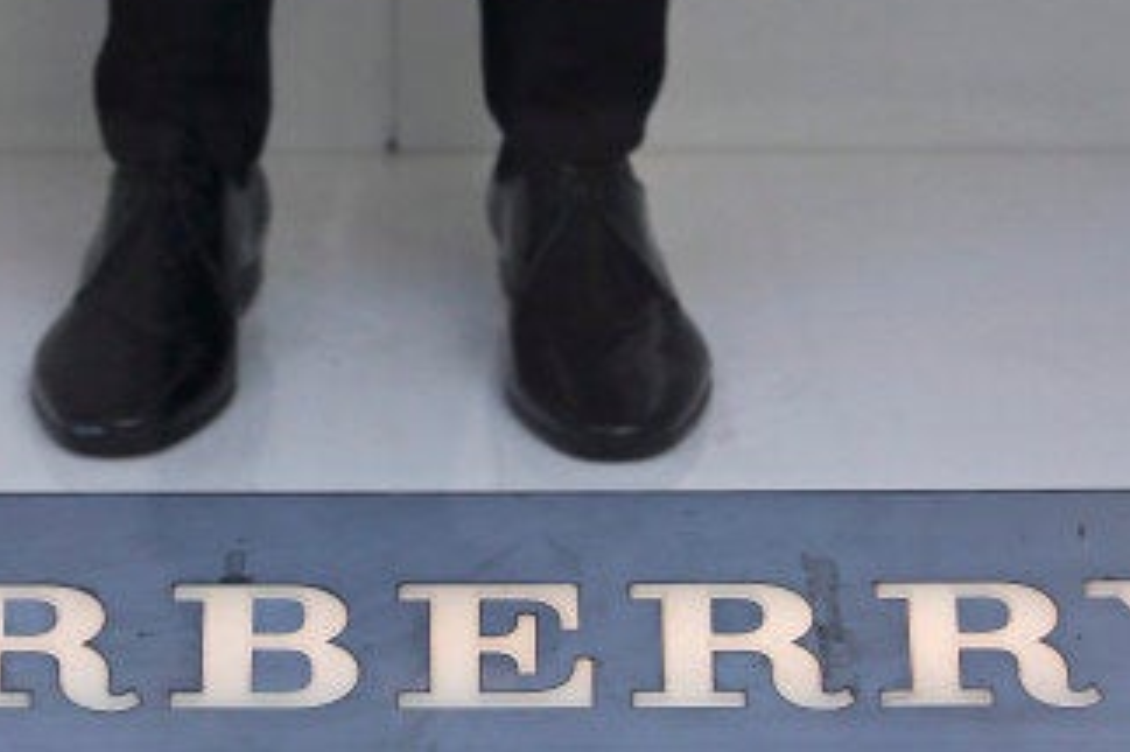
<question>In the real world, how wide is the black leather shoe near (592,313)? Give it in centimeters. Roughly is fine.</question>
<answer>Something like 8 centimeters.</answer>
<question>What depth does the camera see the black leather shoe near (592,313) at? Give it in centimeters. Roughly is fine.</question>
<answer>The black leather shoe near (592,313) sits about 196 centimeters away.</answer>
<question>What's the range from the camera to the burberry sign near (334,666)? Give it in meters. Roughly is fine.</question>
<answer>Close to 1.80 meters.</answer>
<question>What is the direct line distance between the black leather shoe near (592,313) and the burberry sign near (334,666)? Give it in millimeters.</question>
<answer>That's roughly 262 millimeters.</answer>
